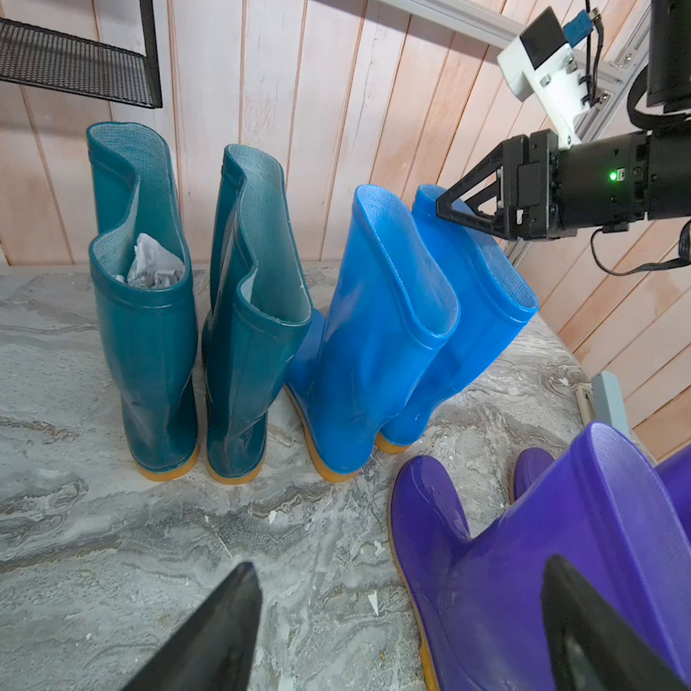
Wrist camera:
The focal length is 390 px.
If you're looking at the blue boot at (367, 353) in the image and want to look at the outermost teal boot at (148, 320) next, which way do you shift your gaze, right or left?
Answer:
left
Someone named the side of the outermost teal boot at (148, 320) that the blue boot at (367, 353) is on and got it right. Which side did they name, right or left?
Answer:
right
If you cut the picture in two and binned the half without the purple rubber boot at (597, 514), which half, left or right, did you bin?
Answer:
left
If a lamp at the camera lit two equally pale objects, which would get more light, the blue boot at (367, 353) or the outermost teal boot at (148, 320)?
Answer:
the outermost teal boot
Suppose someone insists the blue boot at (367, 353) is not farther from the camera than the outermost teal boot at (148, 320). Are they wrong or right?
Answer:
wrong
